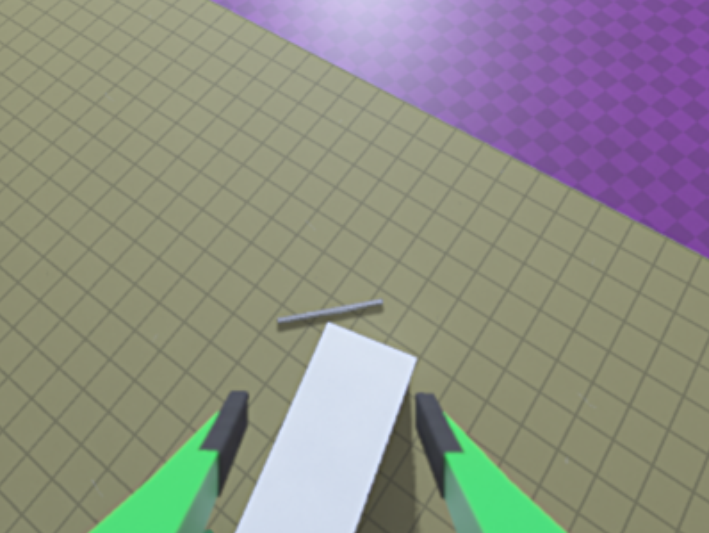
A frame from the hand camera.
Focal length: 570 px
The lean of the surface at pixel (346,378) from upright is 90 deg.
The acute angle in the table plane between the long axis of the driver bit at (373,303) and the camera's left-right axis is 11 deg.
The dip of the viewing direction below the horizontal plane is 68 deg.
